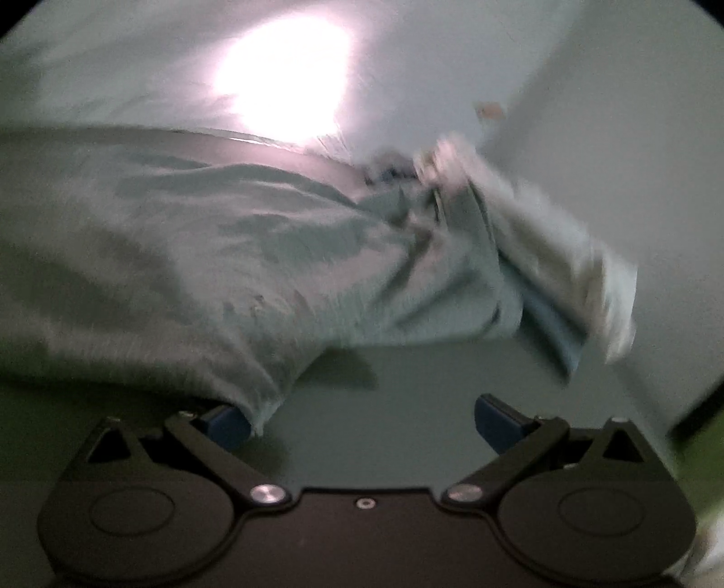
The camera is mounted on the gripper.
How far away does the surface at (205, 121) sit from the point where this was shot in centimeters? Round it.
~38 cm
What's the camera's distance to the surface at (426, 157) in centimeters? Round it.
~42 cm
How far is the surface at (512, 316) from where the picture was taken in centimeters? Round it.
~31 cm
